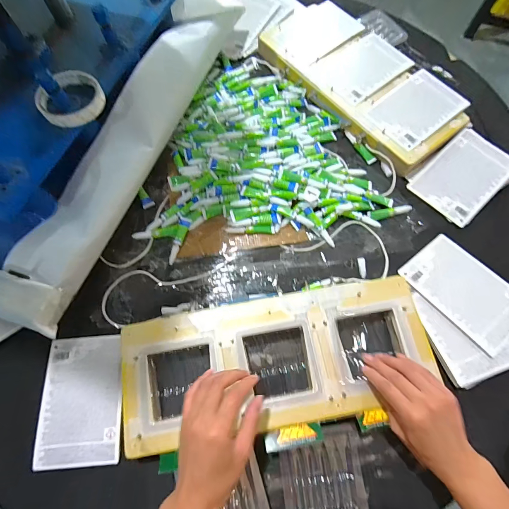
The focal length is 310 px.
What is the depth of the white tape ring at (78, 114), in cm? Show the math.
Opposite edges: (34, 99), (106, 99)
True span ≈ 10.3 cm
Span in the image = 106 - 34 = 72 px
Depth = focal length * true span / span in the image = 310 * 10.3 / 72 = 44.3 cm
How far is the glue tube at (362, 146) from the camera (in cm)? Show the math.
Opposite edges: (344, 130), (374, 163)
True span ≈ 8.4 cm
Span in the image = sqrt((374 - 344)^2 + (163 - 130)^2) = 45 px
Depth = focal length * true span / span in the image = 310 * 8.4 / 45 = 57.9 cm
